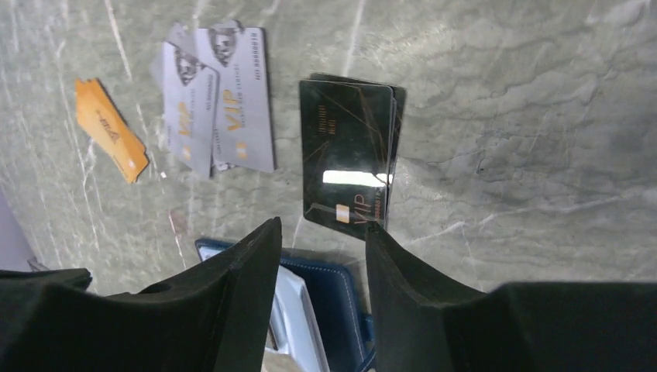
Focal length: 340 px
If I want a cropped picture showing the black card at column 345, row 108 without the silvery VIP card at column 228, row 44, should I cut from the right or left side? left
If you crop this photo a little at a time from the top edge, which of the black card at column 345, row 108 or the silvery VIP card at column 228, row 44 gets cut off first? the silvery VIP card
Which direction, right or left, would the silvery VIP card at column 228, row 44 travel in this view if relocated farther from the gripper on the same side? left
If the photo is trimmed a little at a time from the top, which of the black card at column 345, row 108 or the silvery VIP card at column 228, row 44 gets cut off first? the silvery VIP card
